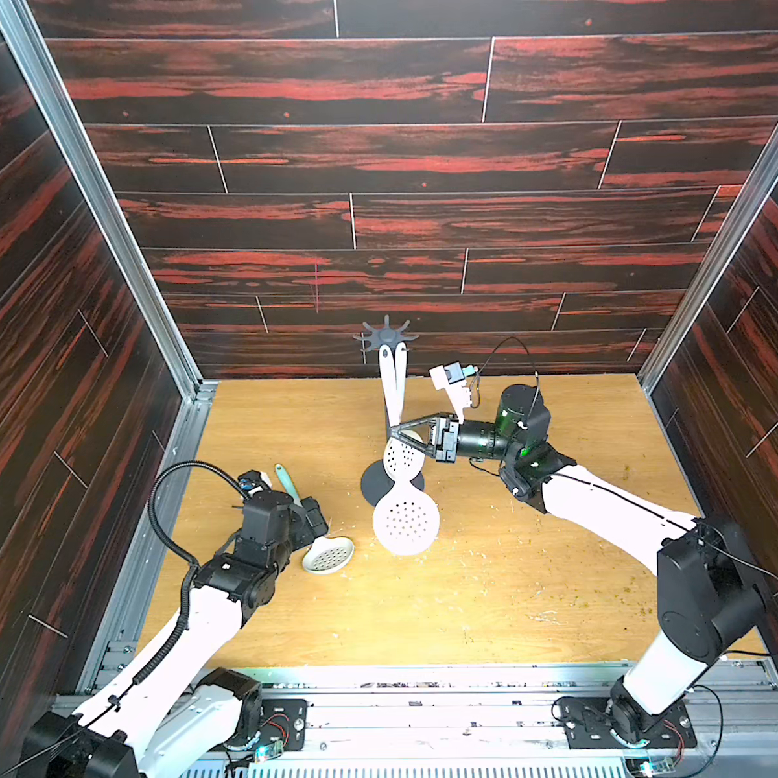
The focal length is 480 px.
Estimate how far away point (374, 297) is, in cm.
104.1
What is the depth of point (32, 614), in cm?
72.7
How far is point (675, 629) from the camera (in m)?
0.49
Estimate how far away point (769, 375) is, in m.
0.84
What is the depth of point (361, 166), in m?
0.83
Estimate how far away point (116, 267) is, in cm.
95.3
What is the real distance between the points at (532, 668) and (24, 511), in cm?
86.1
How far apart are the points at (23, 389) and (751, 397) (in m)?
1.23
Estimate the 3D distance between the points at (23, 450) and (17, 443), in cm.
1.4
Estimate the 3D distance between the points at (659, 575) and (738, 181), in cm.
79.7
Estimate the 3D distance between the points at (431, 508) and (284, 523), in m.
0.22
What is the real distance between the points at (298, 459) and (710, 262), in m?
0.96
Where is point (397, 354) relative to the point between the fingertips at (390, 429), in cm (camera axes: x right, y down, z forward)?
1.1, -11.4, -0.8
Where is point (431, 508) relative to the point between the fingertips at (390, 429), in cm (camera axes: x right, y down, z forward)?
6.3, 12.3, 0.2
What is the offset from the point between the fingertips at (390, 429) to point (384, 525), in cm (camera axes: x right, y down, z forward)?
-0.9, 15.1, 1.1
